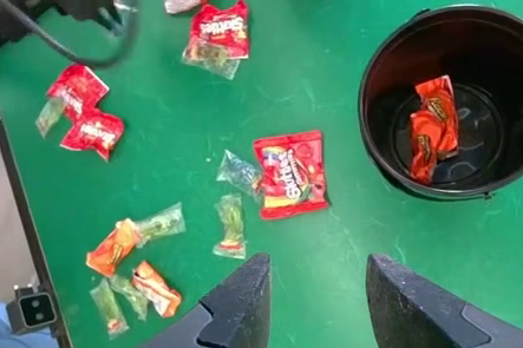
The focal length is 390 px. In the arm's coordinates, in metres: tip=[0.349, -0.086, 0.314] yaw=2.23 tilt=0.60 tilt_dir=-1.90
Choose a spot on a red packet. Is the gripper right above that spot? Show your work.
Red packet: at (289, 153)
Spot straight below the gripper: (405, 264)
Offset right in the image ≈ -0.121 m
Offset up in the image ≈ 0.123 m
Image right, in the arm's axes = (cos(yaw), sin(yaw)) = (cos(2.23), sin(2.23)) = (-0.612, 0.790)
Image up, in the arm's axes = (-sin(yaw), cos(yaw)) = (-0.790, -0.612)
Move = offset right * image right + offset up * image up = -0.121 * (-0.612, 0.790) + 0.123 * (-0.790, -0.612) = (-0.023, -0.171) m
Target = tip + move = (0.349, -0.086) + (-0.023, -0.171) = (0.326, -0.257) m
Length of the move = sqrt((-0.023)^2 + (-0.171)^2) = 0.173 m
Lined up (within 0.02 m)? 0.173 >= 0.02, so no
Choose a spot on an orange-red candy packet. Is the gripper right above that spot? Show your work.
Orange-red candy packet: at (433, 119)
Spot straight below the gripper: (405, 264)
Offset right in the image ≈ 0.034 m
Offset up in the image ≈ 0.139 m
Image right, in the arm's axes = (cos(yaw), sin(yaw)) = (cos(2.23), sin(2.23)) = (-0.612, 0.790)
Image up, in the arm's axes = (-sin(yaw), cos(yaw)) = (-0.790, -0.612)
Move = offset right * image right + offset up * image up = 0.034 * (-0.612, 0.790) + 0.139 * (-0.790, -0.612) = (-0.131, -0.058) m
Target = tip + move = (0.349, -0.086) + (-0.131, -0.058) = (0.218, -0.144) m
Length of the move = sqrt((-0.131)^2 + (-0.058)^2) = 0.143 m
Lined up (within 0.02 m)? 0.143 >= 0.02, so no
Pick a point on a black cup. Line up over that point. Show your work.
Black cup: at (471, 43)
Spot straight below the gripper: (405, 264)
Offset right in the image ≈ 0.067 m
Offset up in the image ≈ 0.187 m
Image right, in the arm's axes = (cos(yaw), sin(yaw)) = (cos(2.23), sin(2.23)) = (-0.612, 0.790)
Image up, in the arm's axes = (-sin(yaw), cos(yaw)) = (-0.790, -0.612)
Move = offset right * image right + offset up * image up = 0.067 * (-0.612, 0.790) + 0.187 * (-0.790, -0.612) = (-0.189, -0.062) m
Target = tip + move = (0.349, -0.086) + (-0.189, -0.062) = (0.160, -0.148) m
Length of the move = sqrt((-0.189)^2 + (-0.062)^2) = 0.199 m
Lined up to begin with (within 0.02 m)? 0.199 >= 0.02, so no
